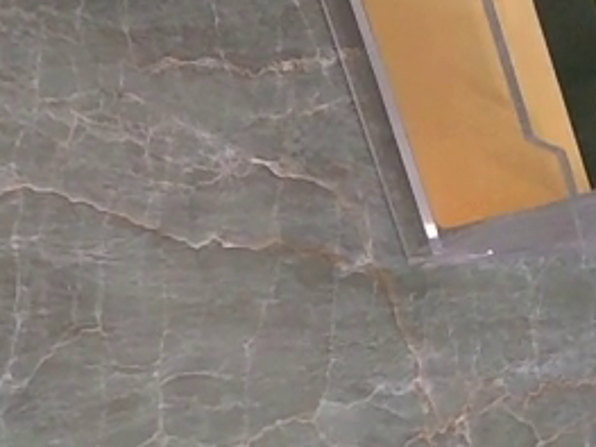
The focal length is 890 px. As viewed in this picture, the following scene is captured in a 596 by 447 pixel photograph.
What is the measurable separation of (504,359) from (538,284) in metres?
0.023

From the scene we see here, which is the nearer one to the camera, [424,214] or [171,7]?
[171,7]

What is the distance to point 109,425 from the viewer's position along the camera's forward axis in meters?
0.206

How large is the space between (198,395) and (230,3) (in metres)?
0.096

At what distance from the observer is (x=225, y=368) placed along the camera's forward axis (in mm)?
219

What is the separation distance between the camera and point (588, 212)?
8.96 inches

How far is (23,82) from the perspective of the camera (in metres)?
0.195

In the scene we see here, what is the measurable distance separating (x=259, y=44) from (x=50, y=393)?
0.098m

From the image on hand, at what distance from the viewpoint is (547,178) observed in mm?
224

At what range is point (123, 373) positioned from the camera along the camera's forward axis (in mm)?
207

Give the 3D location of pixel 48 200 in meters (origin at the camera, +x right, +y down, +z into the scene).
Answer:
(-0.057, -0.005, 0.198)

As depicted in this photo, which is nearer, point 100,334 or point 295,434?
point 100,334

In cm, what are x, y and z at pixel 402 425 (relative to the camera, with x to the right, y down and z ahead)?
(2.7, 5.3, 24.2)

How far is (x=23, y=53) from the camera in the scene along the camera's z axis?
7.65 inches

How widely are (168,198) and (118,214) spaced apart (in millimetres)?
13

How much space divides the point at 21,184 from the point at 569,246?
0.509ft

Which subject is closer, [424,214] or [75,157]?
[75,157]

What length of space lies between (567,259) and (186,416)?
119mm

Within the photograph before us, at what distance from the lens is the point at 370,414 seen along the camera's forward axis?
0.237 m

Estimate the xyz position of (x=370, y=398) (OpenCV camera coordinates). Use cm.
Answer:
(1.8, 4.5, 23.7)

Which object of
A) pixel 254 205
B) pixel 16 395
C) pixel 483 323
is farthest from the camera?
pixel 483 323

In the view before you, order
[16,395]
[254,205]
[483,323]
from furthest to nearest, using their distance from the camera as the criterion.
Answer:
[483,323], [254,205], [16,395]

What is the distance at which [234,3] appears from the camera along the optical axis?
217 mm
